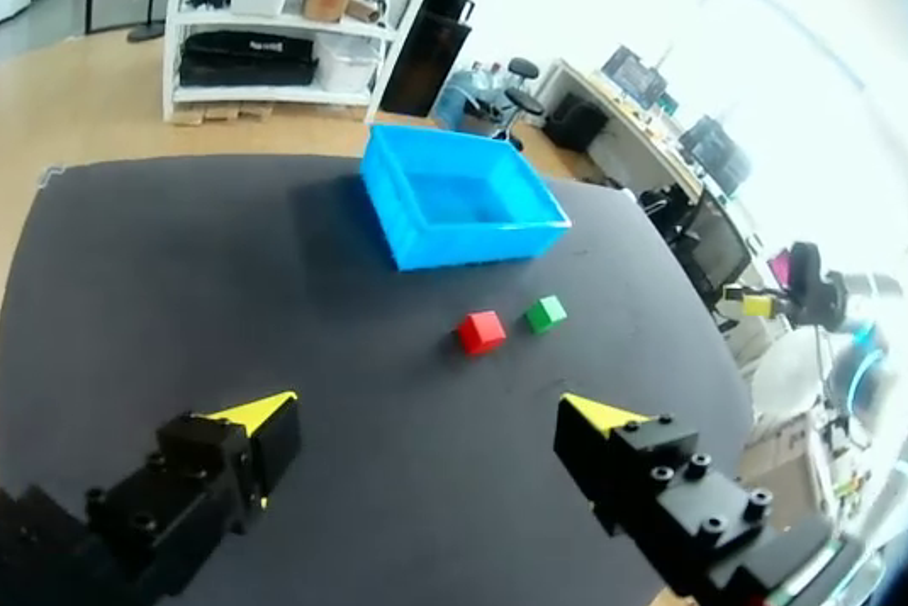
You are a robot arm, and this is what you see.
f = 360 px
1. Which is farther out, the red cube @ (481, 330) or the blue plastic box? Return JSON.
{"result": "blue plastic box"}
2. Find the distance between the green cube @ (549, 311) and the camera. Give it in cm. Return JSON.
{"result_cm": 37.5}
3. Compared to 2 cm, is the red cube @ (481, 330) wider? Return JSON.
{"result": true}
